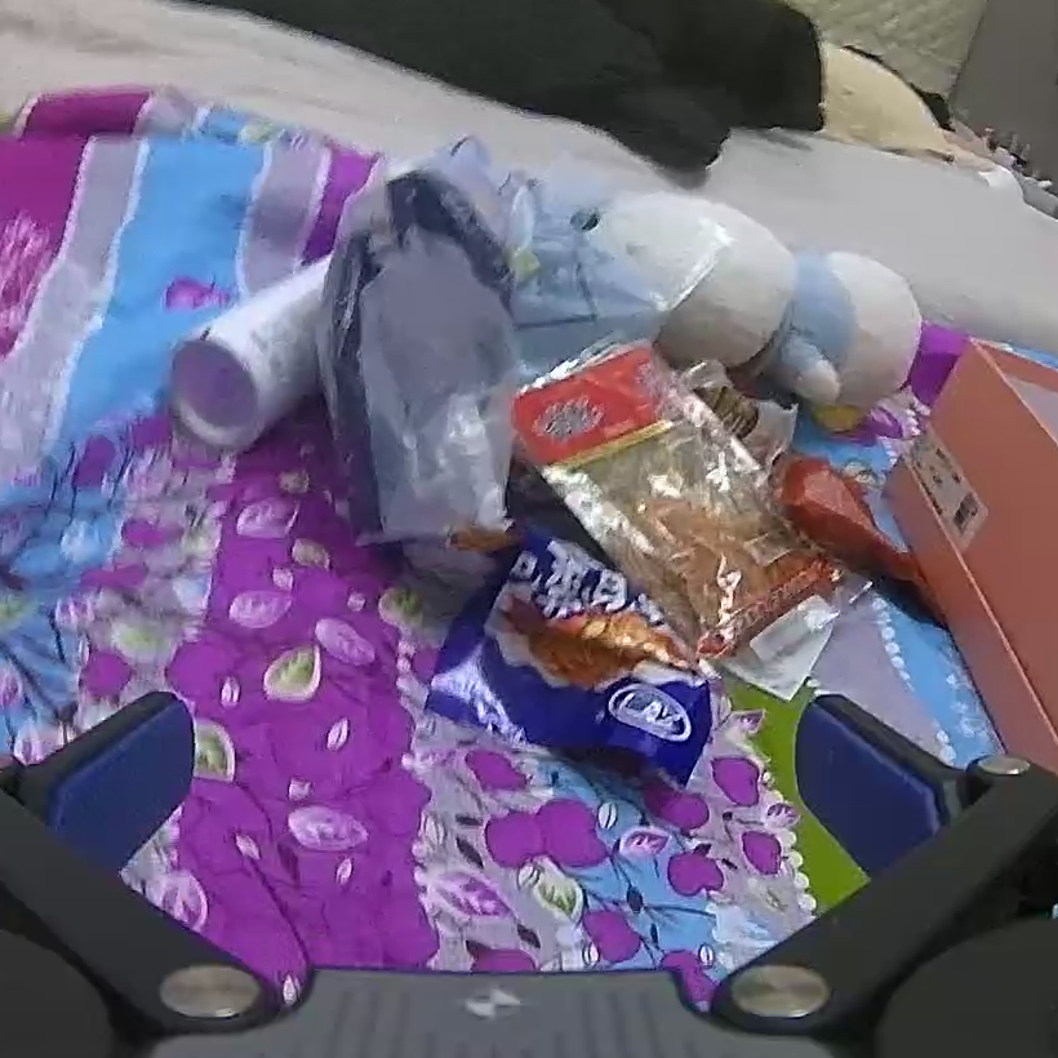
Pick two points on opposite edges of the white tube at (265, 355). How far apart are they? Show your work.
Actual size ≈ 5.4 cm
Edges: (229, 308), (301, 401)
Size in pixels = √((301 - 229)² + (401 - 308)²) = 118 px
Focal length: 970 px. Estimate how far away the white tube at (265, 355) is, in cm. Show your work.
Depth = focal length × actual size / size in pixels = 970 × 5.4 / 118 = 44.4 cm
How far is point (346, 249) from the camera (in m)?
0.39
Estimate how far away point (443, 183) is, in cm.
37.7
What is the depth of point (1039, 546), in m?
0.42
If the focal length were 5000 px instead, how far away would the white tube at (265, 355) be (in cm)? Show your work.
Depth = focal length × actual size / size in pixels = 5000 × 5.4 / 118 = 228.8 cm
